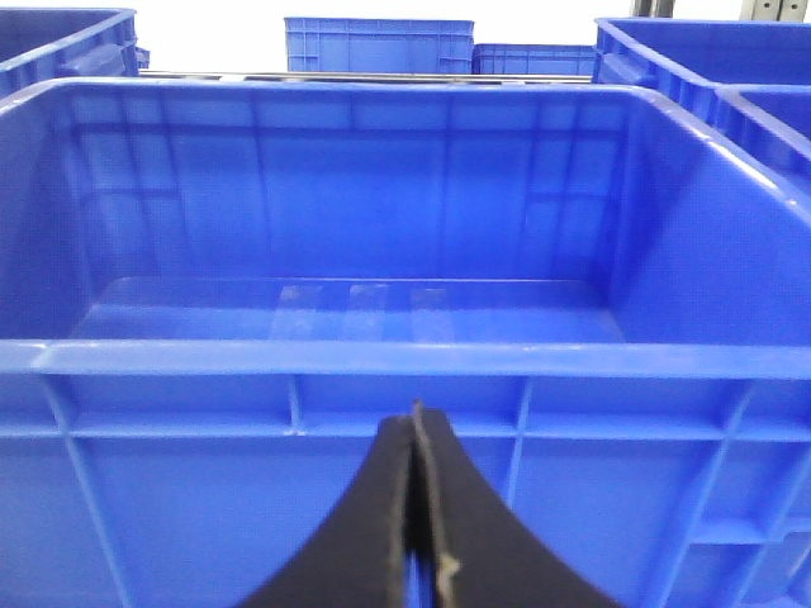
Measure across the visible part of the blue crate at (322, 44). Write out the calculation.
True size ≈ 34.3 cm
Edges: (286, 44), (471, 47)
Size in pixels = √((471 - 286)² + (47 - 44)²) = 185 px
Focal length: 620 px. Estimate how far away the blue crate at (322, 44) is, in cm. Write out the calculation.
Distance = focal length · true size / size in pixels = 620 · 34.3 / 185 = 115.0 cm
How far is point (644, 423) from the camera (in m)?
0.179
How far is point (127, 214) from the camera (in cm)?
46.5
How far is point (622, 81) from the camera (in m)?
0.557
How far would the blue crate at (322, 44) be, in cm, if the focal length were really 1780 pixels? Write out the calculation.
Distance = focal length · true size / size in pixels = 1780 · 34.3 / 185 = 330.0 cm
